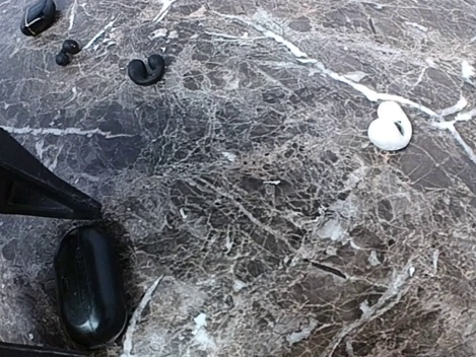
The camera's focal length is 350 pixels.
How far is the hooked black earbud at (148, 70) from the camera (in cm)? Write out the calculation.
Actual span ≈ 2.5 cm
Endpoints: (129, 75), (165, 66)
Span in the image = √((165 - 129)² + (75 - 66)²) = 37 px
Depth = focal length · actual span / span in the image = 350 · 2.5 / 37 = 23.6 cm
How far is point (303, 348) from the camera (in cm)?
14.3
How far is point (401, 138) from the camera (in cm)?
14.9
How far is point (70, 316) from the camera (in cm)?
16.3
